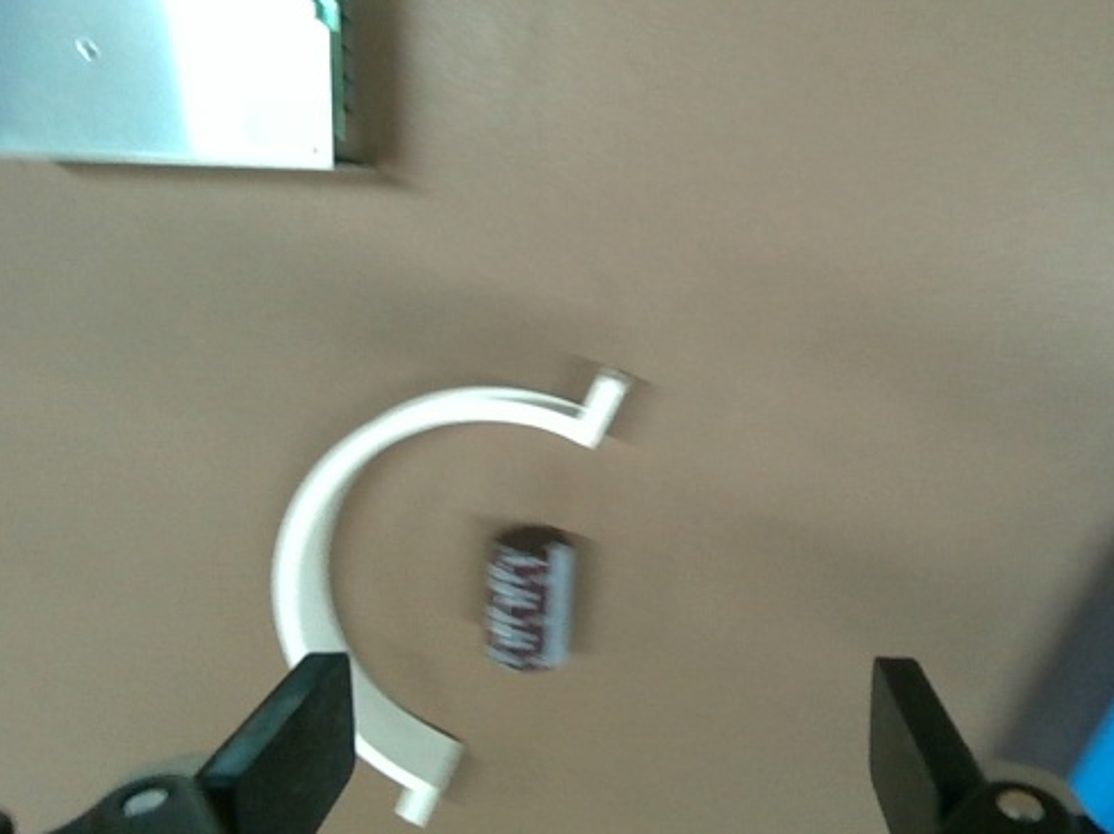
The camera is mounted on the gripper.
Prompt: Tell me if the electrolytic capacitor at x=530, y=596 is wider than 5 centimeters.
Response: No.

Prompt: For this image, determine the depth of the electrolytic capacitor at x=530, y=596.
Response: I'd say 31.7 centimeters.

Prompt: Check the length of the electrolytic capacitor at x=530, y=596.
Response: It's 5.2 centimeters long.

